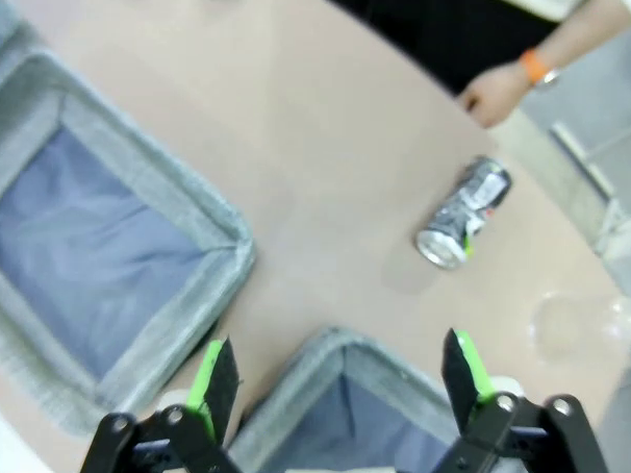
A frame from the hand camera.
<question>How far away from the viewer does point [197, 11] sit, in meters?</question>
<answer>About 0.376 meters.</answer>
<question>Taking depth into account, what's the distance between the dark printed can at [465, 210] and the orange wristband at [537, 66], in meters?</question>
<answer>About 0.265 meters.</answer>
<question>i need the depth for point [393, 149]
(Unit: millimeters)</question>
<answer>About 376 millimeters.</answer>
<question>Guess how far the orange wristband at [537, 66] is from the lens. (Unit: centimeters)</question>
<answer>About 40.7 centimeters.</answer>
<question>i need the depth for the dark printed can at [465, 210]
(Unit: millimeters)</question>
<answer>About 333 millimeters.</answer>
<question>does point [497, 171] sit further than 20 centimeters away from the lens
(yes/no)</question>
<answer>Yes.</answer>
